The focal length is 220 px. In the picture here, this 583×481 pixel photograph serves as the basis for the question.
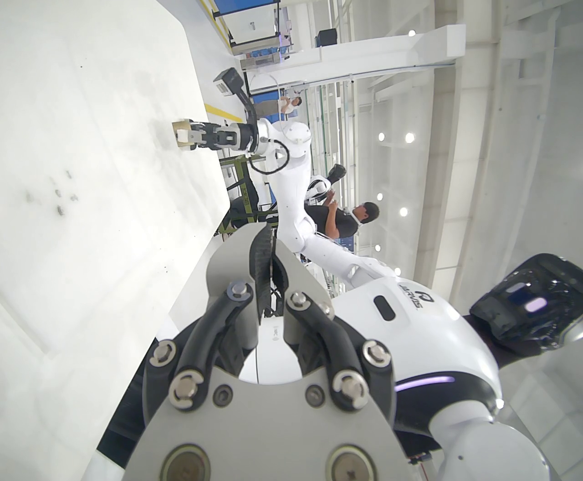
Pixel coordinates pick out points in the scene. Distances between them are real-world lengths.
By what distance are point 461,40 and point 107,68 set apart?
4198 millimetres

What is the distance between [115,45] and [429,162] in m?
4.69

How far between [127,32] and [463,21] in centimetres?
430.3

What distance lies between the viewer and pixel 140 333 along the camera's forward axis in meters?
0.32

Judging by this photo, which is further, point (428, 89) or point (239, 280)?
point (428, 89)

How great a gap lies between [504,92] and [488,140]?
59.5 cm

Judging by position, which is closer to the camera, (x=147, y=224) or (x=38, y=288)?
(x=38, y=288)

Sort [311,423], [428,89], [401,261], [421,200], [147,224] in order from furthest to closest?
[401,261], [421,200], [428,89], [147,224], [311,423]

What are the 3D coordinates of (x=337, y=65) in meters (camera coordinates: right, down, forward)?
(1.112, -3.166, 3.745)

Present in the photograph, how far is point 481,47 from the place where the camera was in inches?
95.07

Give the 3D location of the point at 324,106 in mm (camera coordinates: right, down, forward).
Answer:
(1225, -3419, 5346)

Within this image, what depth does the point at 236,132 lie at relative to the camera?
42.7cm

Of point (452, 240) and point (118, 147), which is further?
point (452, 240)

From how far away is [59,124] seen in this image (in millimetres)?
225

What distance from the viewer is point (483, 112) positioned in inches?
107.27

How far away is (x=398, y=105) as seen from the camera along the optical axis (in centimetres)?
418.9

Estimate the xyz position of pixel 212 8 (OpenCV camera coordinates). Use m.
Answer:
(-1.021, -3.829, 3.278)

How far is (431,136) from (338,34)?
3.08 metres

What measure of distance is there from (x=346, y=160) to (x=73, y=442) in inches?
244.70

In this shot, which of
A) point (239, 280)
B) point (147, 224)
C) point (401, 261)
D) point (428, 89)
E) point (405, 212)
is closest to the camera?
point (239, 280)

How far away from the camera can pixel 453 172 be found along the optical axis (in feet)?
10.29

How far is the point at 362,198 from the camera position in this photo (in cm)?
574.6

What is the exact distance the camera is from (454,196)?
3288mm
